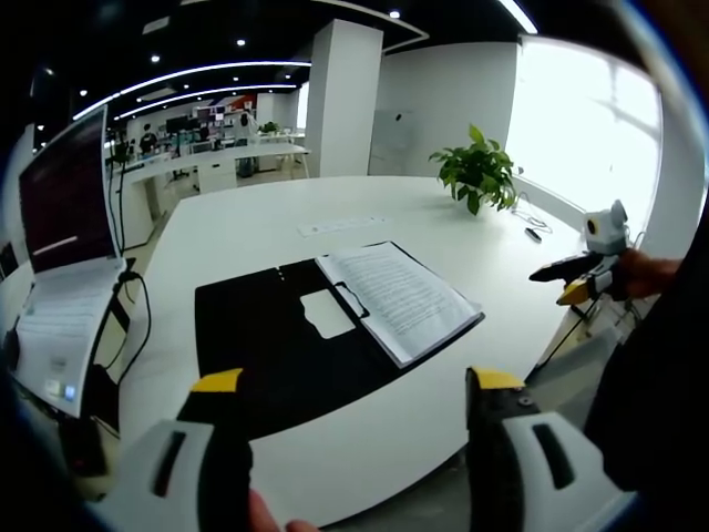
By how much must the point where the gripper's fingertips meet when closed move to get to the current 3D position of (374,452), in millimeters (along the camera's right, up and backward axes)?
(17, -155, -89)

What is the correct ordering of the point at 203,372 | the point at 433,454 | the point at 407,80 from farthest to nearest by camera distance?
1. the point at 407,80
2. the point at 203,372
3. the point at 433,454

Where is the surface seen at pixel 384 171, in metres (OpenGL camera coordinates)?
(0.442, 1.531, -3.521)

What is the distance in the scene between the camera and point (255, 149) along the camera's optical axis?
236.0cm

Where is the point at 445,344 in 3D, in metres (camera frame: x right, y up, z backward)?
(0.146, -0.128, -0.350)

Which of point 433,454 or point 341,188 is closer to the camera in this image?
point 433,454

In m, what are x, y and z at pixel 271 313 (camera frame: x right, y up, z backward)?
(-0.145, -0.079, -0.372)

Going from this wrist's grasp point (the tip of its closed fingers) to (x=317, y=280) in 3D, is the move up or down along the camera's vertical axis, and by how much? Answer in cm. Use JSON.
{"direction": "up", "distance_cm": 3.0}

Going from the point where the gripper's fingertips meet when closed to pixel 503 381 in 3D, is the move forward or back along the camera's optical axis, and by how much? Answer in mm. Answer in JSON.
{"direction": "back", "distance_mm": 38}

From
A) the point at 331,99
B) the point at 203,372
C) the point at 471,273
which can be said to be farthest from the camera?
the point at 331,99

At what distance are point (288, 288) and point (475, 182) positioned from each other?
816mm

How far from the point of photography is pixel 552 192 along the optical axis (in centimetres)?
164.6

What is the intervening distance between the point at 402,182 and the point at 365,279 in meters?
0.977

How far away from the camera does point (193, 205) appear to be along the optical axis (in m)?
0.772

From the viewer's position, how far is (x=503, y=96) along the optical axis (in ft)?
5.453

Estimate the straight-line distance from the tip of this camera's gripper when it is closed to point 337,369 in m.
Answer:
0.205

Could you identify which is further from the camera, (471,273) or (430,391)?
(471,273)

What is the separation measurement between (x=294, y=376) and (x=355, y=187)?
92.6cm

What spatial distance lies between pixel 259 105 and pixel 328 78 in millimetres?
5082

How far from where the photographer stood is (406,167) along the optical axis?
3.158 m

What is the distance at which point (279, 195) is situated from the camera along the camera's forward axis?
0.877 meters

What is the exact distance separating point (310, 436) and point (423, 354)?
202 mm

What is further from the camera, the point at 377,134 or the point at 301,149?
the point at 377,134

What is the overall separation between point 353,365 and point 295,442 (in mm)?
139

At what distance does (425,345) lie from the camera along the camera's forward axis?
334 mm

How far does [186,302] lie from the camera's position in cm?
35.9

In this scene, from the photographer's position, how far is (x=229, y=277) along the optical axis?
1.424 ft
